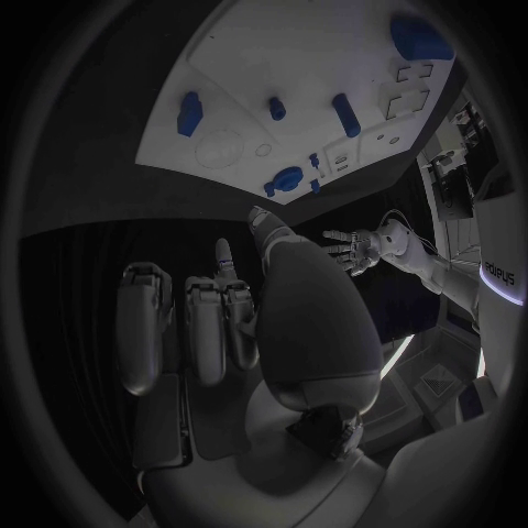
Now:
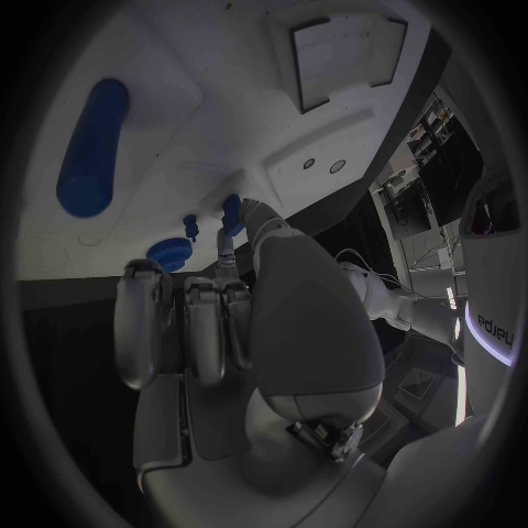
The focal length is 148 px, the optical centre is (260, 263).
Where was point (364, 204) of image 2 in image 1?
[413, 175]
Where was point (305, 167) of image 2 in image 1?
[378, 139]
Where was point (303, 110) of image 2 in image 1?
[386, 118]
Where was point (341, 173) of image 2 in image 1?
[396, 144]
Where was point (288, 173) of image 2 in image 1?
[370, 141]
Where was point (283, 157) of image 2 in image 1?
[370, 133]
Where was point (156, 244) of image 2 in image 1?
[286, 169]
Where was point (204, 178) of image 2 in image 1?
[334, 135]
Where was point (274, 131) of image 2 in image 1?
[369, 120]
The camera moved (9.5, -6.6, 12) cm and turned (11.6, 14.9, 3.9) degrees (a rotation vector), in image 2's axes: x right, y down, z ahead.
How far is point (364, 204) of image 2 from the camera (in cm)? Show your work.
Same point in image 1: (413, 175)
Lens distortion: too large to triangulate
Depth by eye ≈ 117.9 cm
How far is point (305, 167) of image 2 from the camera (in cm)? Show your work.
Same point in image 1: (378, 139)
Lens distortion: too large to triangulate
Depth by eye ≈ 13.3 cm
